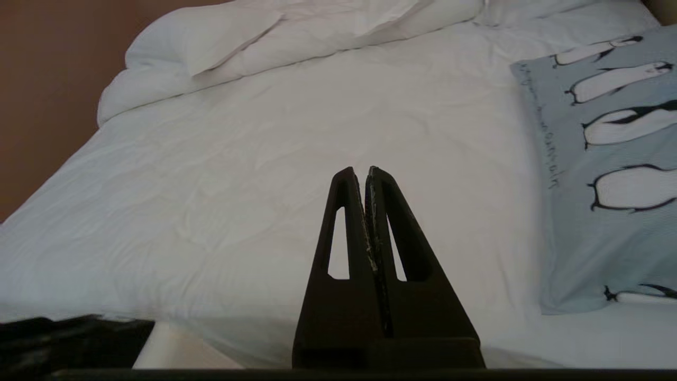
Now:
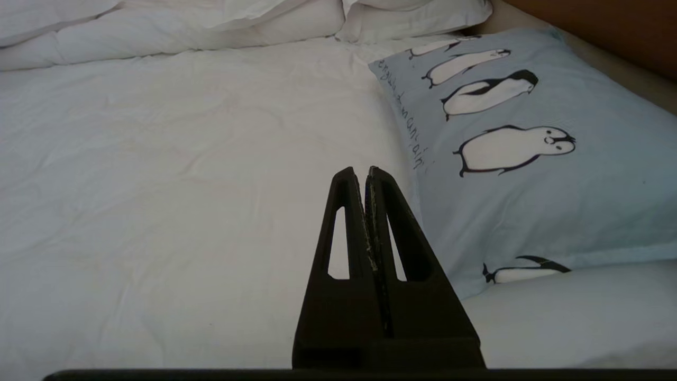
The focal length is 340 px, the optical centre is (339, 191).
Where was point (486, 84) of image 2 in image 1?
[634, 113]
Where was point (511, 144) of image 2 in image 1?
[647, 186]
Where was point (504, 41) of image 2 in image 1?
[669, 50]
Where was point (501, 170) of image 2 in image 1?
[632, 210]
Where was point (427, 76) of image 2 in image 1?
[571, 91]
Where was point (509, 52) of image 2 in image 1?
[670, 67]
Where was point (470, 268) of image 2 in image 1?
[592, 288]
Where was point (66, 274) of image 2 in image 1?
[287, 253]
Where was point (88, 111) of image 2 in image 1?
[273, 119]
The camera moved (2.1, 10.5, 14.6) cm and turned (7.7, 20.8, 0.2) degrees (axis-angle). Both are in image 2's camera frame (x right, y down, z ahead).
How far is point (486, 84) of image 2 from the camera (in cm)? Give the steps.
In image 1: (634, 113)
Lens distortion: small
With the camera's turn undone = (634, 113) rotated by (-7.7, -20.8, -0.2) degrees = (460, 170)
Shift in y = 170 − 84 = 86 px
Pixels from centre = 170 − 191 = -21 px
Depth = (focal length × move down − pixels from centre × move ahead) ÷ shift = (340 × 10.5 − (-21) × 14.6) ÷ 86 = (3570 − (-306.6)) ÷ 86 = 3876.6 ÷ 86 = 45.1 cm
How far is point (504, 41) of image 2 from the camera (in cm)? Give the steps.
In image 1: (669, 50)
Lens distortion: small
With the camera's turn undone = (669, 50) rotated by (-7.7, -20.8, -0.2) degrees = (478, 124)
Shift in y = 124 − 41 = 83 px
Pixels from centre = 124 − 191 = -67 px
Depth = (focal length × move down − pixels from centre × move ahead) ÷ shift = (340 × 10.5 − (-67) × 14.6) ÷ 83 = (3570 − (-978.2)) ÷ 83 = 4548.2 ÷ 83 = 54.8 cm
